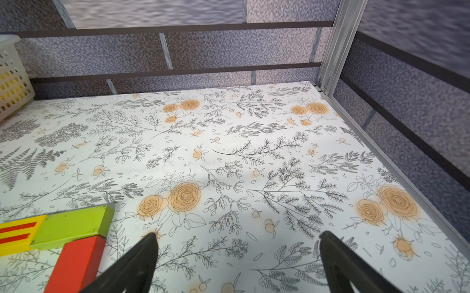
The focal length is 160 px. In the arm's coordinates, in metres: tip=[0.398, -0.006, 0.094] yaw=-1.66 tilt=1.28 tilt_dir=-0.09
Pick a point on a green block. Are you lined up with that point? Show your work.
Green block: pixel (73, 223)
Spot straight below the gripper: (240, 276)
Error right in the image ≈ -0.172 m
Error up in the image ≈ 0.038 m
Image right, in the arm's axes = (cos(yaw), sin(yaw)) = (cos(-1.66), sin(-1.66)) = (-0.089, -0.996)
Image up, in the arm's axes = (-sin(yaw), cos(yaw)) = (0.996, -0.089)
Move = error right × image right + error up × image up = -0.172 × (-0.089, -0.996) + 0.038 × (0.996, -0.089) = (0.053, 0.168) m
Goal = tip + move = (0.398, -0.006) + (0.053, 0.168) = (0.451, 0.162) m
Length of the move = √(0.053² + 0.168²) = 0.176 m
Lined up (within 0.02 m)? 0.176 ≥ 0.02, so no
